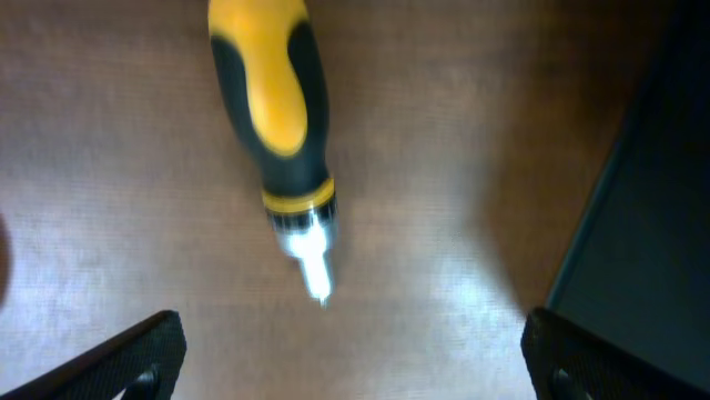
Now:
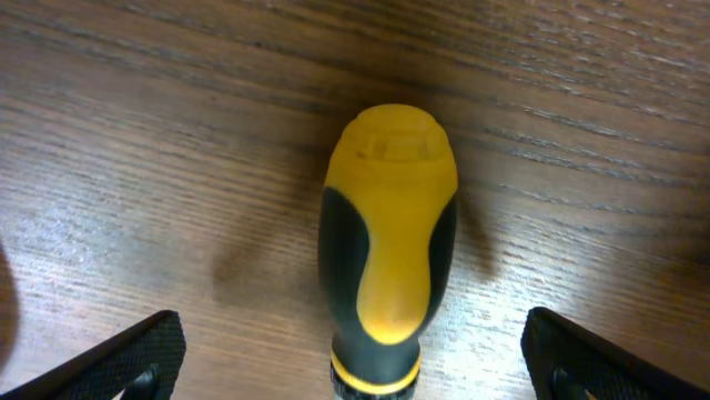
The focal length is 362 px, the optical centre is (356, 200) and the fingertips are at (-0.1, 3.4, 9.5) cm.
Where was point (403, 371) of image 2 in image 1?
[314, 181]
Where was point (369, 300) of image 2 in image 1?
[258, 111]
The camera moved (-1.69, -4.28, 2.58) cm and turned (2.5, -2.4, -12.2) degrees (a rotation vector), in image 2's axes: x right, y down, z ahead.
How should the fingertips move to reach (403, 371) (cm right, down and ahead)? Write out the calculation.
In image 1: (314, 181)
Lens distortion: small
Without the rotation = (314, 181) rotated by (-2.5, 2.4, 12.2) degrees = (333, 190)
Disparity in y = 190 - 371 = -181 px
Pixels from centre = 190 - 200 = -10 px
Depth = (focal length * move down - pixels from centre * move ahead) / disparity = (362 * (-4.28) - (-10) * 2.58) / (-181) = (-1549.36 - (-25.8)) / (-181) = -1523.56 / (-181) = 8.4 cm
Right of the camera = (x - centre x) * depth / focal length = (403 - 356) * 8.4 / 362 = 1.1 cm
Down from the camera = (y - centre y) * depth / focal length = (371 - 200) * 8.4 / 362 = 4.0 cm
From the fingertips = (right, down, depth) - fingertips = (1.1, 4.0, 8.4) - (-0.1, 3.4, 9.5) = (1.2, 0.6, -1.1) cm
Between the fingers? yes
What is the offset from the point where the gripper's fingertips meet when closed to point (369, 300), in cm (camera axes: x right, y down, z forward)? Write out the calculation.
In image 1: (258, 111)
Lens distortion: small
Without the rotation = (258, 111) rotated by (-2.5, 2.4, 12.2) degrees = (294, 112)
Disparity in y = 112 - 300 = -188 px
Pixels from centre = 112 - 200 = -88 px
Depth = (focal length * move down - pixels from centre * move ahead) / disparity = (362 * (-4.28) - (-88) * 2.58) / (-188) = (-1549.36 - (-227.04)) / (-188) = -1322.32 / (-188) = 7.0 cm
Right of the camera = (x - centre x) * depth / focal length = (369 - 356) * 7.0 / 362 = 0.3 cm
Down from the camera = (y - centre y) * depth / focal length = (300 - 200) * 7.0 / 362 = 1.9 cm
From the fingertips = (right, down, depth) - fingertips = (0.3, 1.9, 7.0) - (-0.1, 3.4, 9.5) = (0.4, -1.5, -2.5) cm
Between the fingers? no
